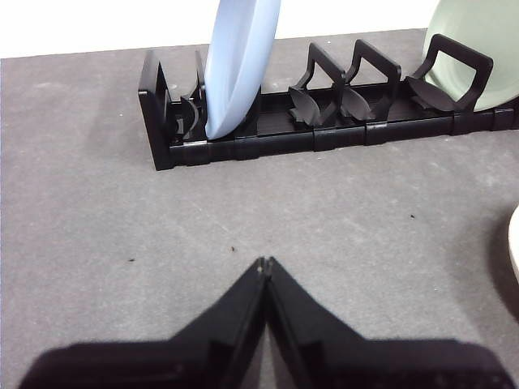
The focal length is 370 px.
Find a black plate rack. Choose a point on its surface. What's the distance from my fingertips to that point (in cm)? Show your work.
Where the fingertips would meet: pixel (265, 269), depth ≈ 13.3 cm
Black plate rack: pixel (341, 115), depth ≈ 40.2 cm
Ahead = object depth - fingertip depth = 40.2 - 13.3 = 26.9 cm
Right of the fingertips ≈ 8.3 cm
Down from the fingertips ≈ -11.4 cm
Distance = sqrt(ahead^2 + right^2 + down^2) = sqrt(26.9^2 + 8.3^2 + (-11.4)^2) = 30.4 cm
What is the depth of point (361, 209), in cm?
30.8
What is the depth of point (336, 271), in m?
0.257
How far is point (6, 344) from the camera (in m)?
0.216
